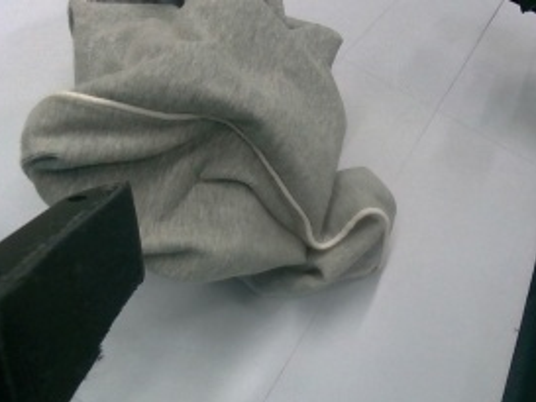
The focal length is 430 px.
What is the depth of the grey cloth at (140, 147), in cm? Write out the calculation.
Real size ≈ 12.6 cm
Edges: (22, 147), (340, 147)
Size in the image = 340 - 22 = 318 px
Depth = focal length · real size / size in the image = 430 · 12.6 / 318 = 17.0 cm
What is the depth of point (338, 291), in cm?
24.0
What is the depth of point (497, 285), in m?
0.27
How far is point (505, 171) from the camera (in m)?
0.33
